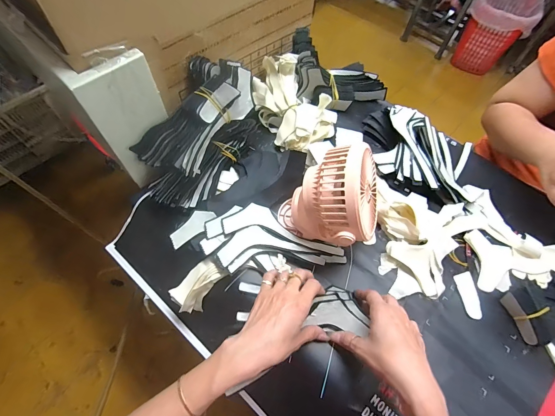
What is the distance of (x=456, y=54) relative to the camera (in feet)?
5.681

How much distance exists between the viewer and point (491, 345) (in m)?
0.405

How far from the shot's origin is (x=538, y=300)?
40.0 centimetres

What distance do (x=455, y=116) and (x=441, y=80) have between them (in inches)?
19.46

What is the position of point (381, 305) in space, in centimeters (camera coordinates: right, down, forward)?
(12.7, 11.9, 35.7)

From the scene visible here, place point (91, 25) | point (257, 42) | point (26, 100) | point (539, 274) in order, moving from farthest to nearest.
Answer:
1. point (26, 100)
2. point (257, 42)
3. point (539, 274)
4. point (91, 25)

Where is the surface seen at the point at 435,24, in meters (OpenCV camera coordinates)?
(0.969, -1.127, 1.791)

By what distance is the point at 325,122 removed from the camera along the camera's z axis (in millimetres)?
543

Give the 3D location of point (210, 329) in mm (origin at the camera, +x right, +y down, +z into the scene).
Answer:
(-110, 199, 478)

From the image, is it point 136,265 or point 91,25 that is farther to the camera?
point 136,265

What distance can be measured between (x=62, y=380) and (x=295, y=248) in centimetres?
102.8

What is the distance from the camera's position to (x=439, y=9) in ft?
5.990

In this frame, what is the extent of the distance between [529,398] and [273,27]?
2.241 ft

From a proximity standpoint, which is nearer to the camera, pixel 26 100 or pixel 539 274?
pixel 539 274

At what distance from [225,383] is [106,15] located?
0.433m

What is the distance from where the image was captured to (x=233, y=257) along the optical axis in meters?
0.432

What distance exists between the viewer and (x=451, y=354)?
1.306 ft

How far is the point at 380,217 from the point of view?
0.464 metres

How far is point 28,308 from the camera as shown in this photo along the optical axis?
1.043 metres

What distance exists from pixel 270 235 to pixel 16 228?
1197 millimetres

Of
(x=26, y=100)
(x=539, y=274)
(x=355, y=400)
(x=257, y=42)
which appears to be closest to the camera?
(x=355, y=400)

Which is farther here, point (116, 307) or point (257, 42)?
point (116, 307)

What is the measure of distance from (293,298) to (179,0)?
16.40 inches
